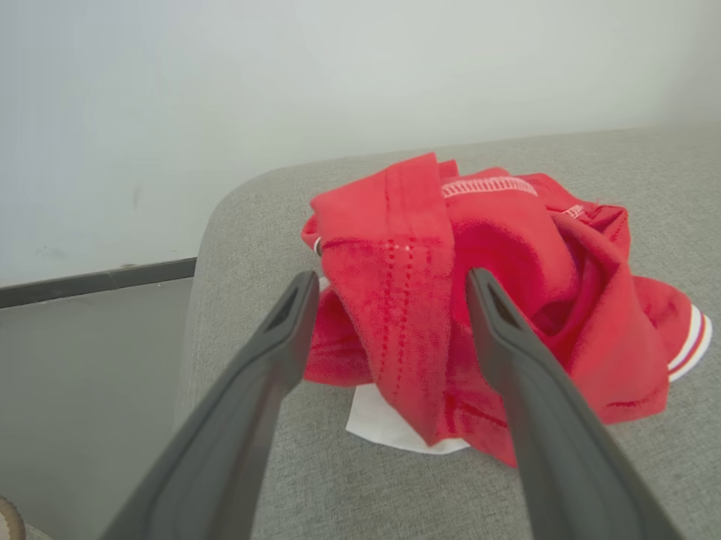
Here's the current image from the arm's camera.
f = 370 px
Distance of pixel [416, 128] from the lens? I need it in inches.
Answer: 25.4 inches
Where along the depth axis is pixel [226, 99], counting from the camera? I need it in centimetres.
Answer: 54.6 centimetres
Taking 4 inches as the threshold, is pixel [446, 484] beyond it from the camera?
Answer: yes
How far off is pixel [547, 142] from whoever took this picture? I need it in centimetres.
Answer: 38.1 centimetres
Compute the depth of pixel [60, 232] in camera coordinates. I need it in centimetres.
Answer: 63.6 centimetres
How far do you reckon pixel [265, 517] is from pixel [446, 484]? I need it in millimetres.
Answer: 81 millimetres
